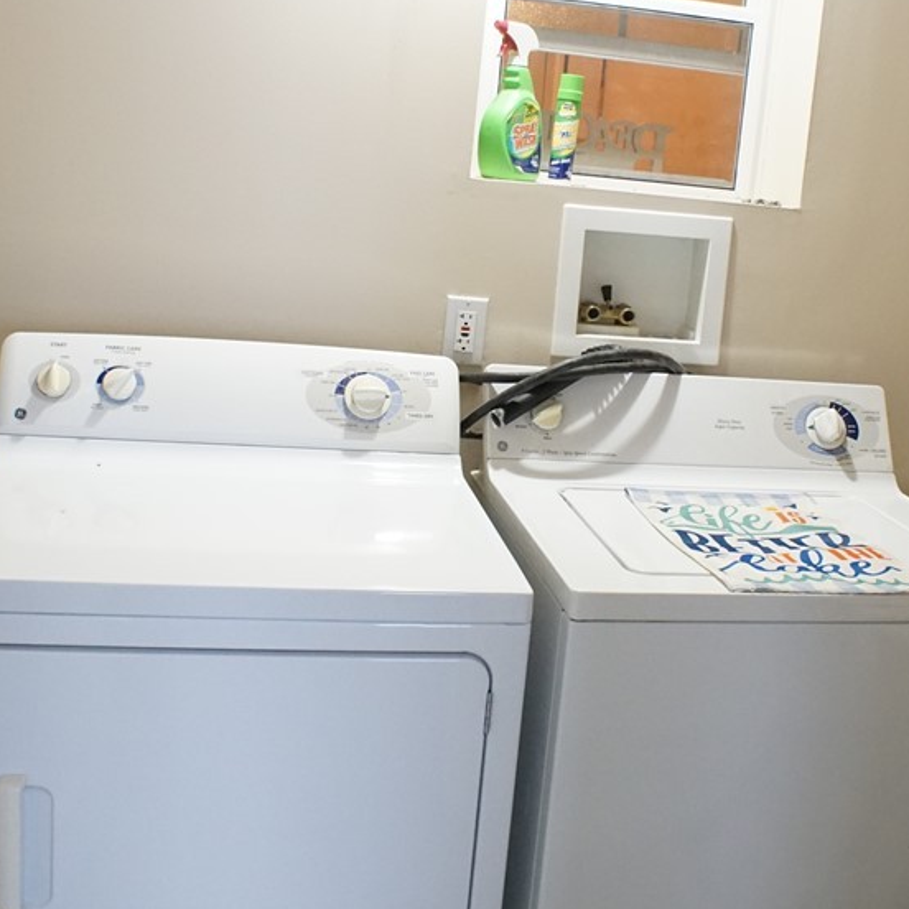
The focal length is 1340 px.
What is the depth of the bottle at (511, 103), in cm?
230.8
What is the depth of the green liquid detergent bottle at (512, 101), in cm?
230.8
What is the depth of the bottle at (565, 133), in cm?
237.6
